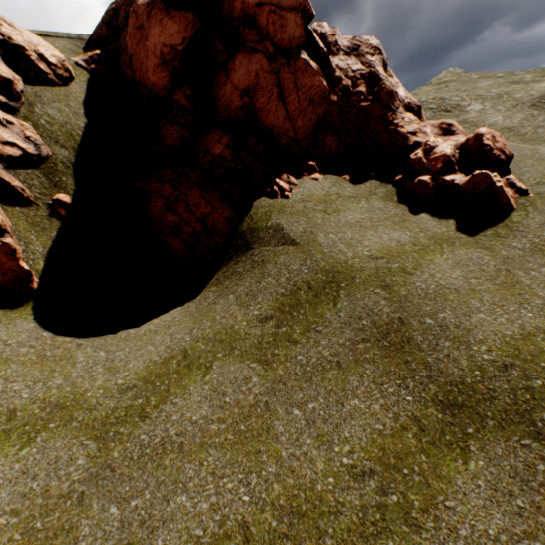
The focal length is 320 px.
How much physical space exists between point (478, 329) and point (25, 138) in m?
12.1

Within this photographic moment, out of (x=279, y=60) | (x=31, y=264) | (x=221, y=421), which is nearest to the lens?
(x=221, y=421)

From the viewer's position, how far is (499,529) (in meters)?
4.00

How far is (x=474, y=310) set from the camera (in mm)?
6097

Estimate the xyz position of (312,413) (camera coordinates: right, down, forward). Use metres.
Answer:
(0.69, 2.40, 5.32)

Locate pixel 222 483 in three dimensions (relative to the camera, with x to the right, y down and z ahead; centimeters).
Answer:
(-74, 313, 465)

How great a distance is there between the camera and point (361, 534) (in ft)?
13.6

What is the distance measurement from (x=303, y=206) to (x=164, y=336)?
5.30 metres

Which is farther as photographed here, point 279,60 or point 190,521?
point 279,60

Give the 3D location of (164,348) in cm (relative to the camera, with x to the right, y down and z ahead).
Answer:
(-229, 161, 669)

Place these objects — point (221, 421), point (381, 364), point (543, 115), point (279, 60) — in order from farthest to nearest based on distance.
1. point (543, 115)
2. point (279, 60)
3. point (381, 364)
4. point (221, 421)

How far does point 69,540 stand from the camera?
4.27 metres

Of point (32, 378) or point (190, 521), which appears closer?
point (190, 521)

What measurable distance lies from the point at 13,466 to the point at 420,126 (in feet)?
45.7

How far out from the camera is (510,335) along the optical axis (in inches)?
223

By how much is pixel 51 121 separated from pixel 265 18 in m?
7.07

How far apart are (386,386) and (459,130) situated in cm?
1002

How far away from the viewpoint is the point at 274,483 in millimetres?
4637

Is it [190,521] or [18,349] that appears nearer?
[190,521]

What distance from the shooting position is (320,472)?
470 centimetres

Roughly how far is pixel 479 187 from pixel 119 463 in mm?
10278

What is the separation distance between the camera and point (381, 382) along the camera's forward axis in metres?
5.51

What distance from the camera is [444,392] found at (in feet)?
17.2
